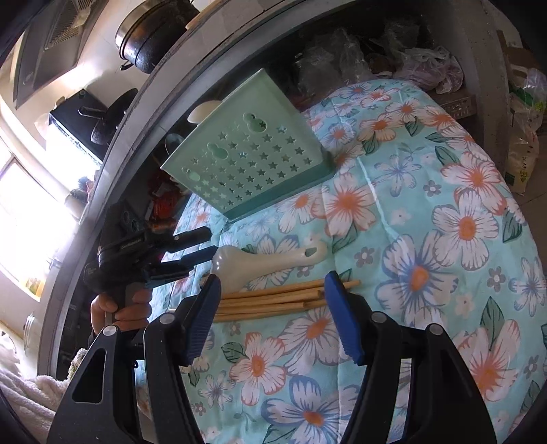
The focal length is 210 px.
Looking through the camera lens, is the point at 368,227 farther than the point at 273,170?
No

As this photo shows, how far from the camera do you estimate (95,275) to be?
0.174 metres

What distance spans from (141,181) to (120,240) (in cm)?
92.9

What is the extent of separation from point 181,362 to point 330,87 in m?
0.602

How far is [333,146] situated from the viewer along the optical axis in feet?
0.846

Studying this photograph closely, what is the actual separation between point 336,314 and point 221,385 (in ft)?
0.515

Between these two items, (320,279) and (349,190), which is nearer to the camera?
(320,279)

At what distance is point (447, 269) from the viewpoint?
0.109 metres

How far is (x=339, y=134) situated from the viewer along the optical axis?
0.861 ft

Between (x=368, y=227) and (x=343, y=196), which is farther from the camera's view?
(x=343, y=196)

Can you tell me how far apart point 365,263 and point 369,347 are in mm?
102

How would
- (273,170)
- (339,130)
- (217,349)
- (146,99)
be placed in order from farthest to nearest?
(146,99), (339,130), (273,170), (217,349)

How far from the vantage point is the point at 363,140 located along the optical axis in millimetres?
221

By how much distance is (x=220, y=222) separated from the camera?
352mm

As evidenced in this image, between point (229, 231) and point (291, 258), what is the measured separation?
138 millimetres

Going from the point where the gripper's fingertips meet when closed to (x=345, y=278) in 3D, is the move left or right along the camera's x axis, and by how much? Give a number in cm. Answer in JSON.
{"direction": "right", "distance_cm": 5.9}

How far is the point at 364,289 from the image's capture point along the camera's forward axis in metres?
0.144

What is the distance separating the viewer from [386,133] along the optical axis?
0.678 ft

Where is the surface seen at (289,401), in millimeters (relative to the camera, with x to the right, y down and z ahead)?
(14, 134, 118)

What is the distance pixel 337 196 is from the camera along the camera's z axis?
0.668ft

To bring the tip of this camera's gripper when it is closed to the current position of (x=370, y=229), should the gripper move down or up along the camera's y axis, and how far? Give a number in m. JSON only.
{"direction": "up", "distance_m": 0.033}

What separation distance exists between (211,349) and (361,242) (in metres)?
0.195

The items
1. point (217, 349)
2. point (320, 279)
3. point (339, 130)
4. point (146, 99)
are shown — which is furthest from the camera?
point (146, 99)

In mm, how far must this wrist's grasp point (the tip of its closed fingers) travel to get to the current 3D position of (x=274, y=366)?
83

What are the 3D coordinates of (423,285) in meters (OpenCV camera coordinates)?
(0.108, 0.042, 0.116)

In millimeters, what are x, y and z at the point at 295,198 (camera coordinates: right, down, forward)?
(29, -31, 241)

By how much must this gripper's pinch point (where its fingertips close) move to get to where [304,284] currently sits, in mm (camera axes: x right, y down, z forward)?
(27, 14, 45)
